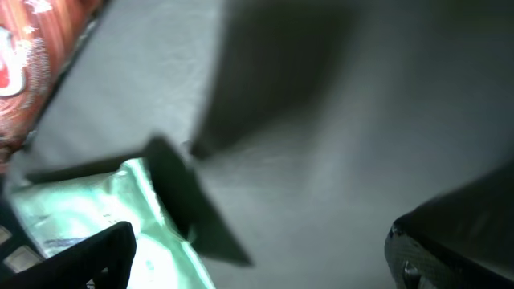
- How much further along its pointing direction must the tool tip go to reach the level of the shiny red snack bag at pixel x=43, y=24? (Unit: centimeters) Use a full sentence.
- Projected onto the approach axis, the distance from the fingertips to the shiny red snack bag comes to 0.8 cm.
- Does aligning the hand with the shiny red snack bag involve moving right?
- No
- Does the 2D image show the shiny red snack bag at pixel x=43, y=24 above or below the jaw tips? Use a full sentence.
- The shiny red snack bag at pixel x=43, y=24 appears above the jaw tips in the 2D image.
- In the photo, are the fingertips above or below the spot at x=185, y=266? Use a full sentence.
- The fingertips appear above the spot at x=185, y=266 in the photo.
